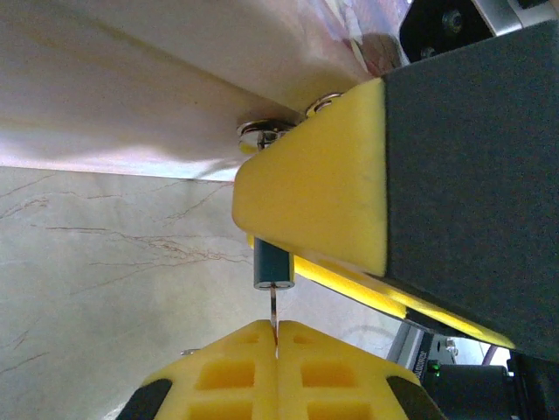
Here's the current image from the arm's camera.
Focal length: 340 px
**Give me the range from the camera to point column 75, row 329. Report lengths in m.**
0.097

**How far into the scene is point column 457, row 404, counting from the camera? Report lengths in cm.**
26.9

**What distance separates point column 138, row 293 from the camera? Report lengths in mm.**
115

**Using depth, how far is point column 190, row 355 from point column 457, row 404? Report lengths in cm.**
28.3

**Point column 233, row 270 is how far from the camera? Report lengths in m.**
0.154

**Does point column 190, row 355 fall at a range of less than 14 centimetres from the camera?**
Yes.

